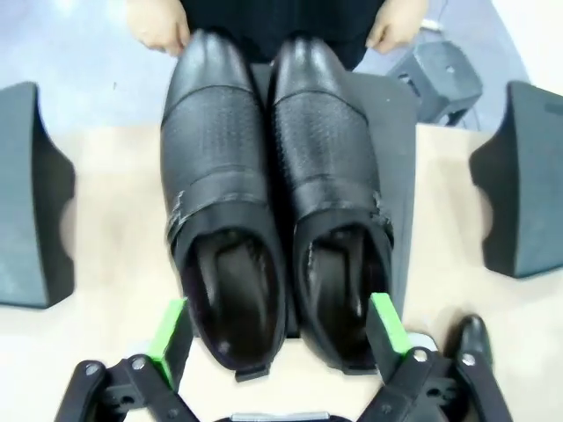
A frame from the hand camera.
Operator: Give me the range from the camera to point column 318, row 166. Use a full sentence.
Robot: Point column 318, row 166 sits 198 mm from the camera.
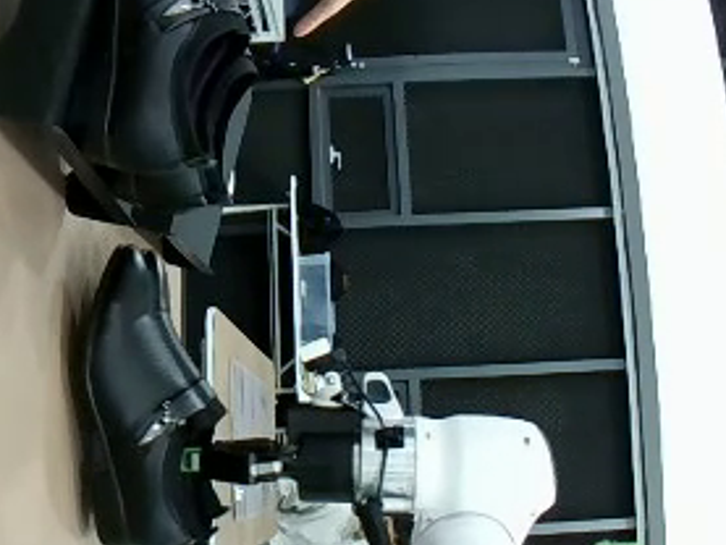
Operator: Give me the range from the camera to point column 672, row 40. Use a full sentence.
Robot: Point column 672, row 40 sits 4577 mm from the camera.
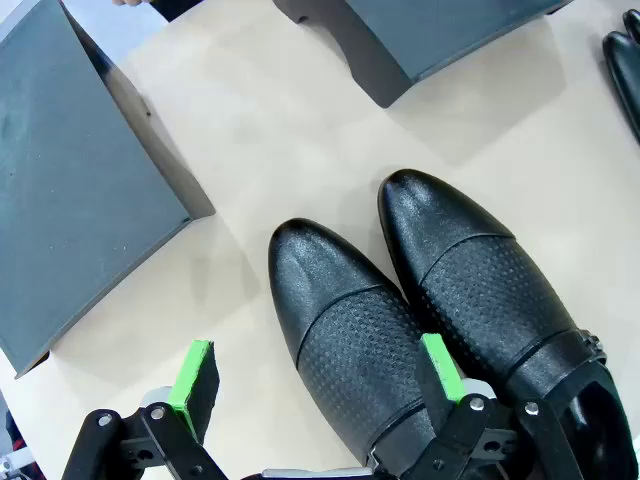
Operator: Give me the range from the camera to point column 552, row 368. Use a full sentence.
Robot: Point column 552, row 368 sits 147 mm from the camera.
